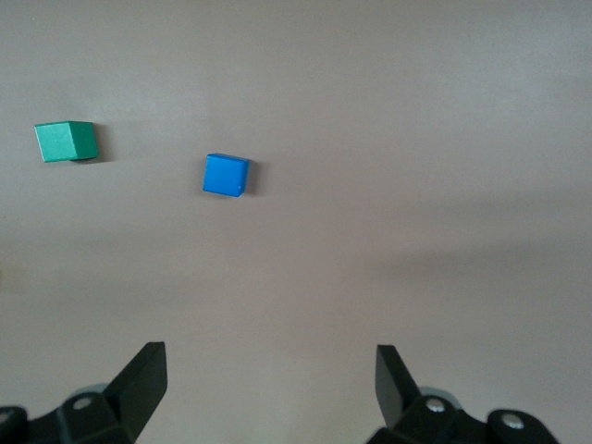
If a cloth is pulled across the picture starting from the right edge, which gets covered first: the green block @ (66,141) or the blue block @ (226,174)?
the blue block
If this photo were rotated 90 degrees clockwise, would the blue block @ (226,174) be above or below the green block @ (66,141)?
below
